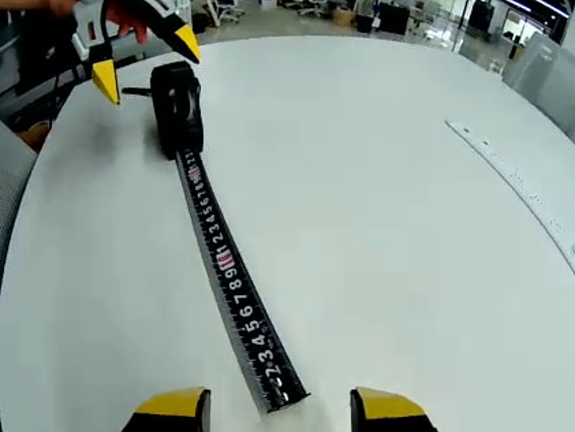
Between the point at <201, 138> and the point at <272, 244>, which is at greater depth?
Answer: the point at <201, 138>
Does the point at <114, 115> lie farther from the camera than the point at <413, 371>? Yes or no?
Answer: yes
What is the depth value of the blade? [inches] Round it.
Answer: 7 inches
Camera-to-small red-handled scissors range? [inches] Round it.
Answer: I can't spot any small red-handled scissors.
